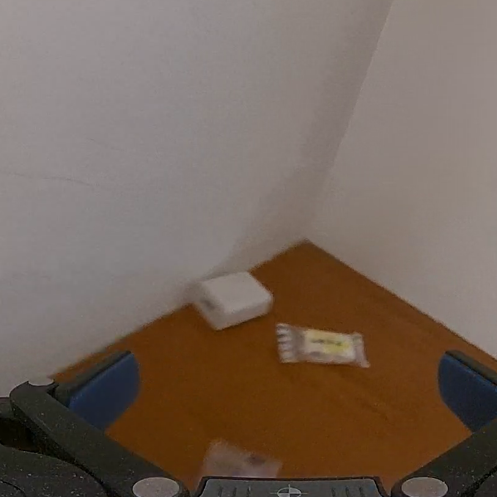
<question>Compared with the yellow-label packet, which side is the white block @ <231, 301> on in the image, left or right?</question>
<answer>left</answer>
<question>Is the white block @ <231, 301> narrow enough for the jaws at an opening of 8 cm?</question>
<answer>Yep.</answer>
